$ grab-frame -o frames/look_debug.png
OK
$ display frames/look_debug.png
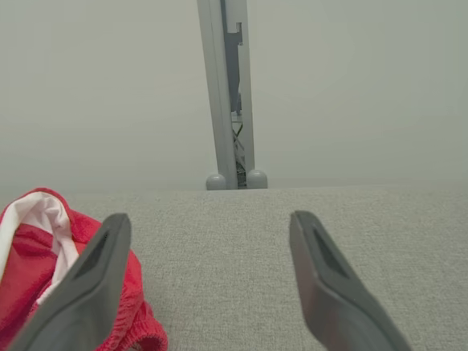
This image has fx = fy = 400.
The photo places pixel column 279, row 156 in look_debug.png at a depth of 744 mm.
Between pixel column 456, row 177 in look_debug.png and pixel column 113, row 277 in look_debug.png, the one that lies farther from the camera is pixel column 456, row 177 in look_debug.png.
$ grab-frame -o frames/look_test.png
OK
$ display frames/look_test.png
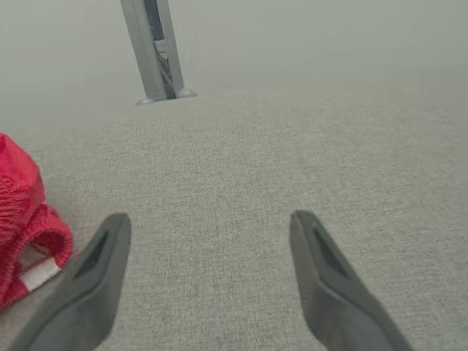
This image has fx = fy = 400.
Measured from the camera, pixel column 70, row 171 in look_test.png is 306 mm away.
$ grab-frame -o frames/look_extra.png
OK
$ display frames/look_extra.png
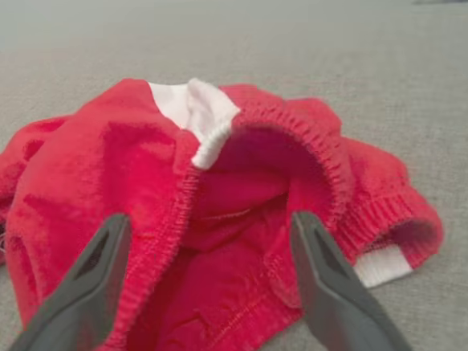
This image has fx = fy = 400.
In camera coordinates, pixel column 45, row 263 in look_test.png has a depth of 212 mm.
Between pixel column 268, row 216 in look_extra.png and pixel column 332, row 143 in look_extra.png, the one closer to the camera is pixel column 332, row 143 in look_extra.png.
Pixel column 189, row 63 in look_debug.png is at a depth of 667 mm.
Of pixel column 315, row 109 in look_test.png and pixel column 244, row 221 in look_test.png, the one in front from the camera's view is pixel column 244, row 221 in look_test.png.
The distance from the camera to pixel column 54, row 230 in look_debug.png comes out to 255 mm.
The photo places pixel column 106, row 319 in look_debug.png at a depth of 81 mm.
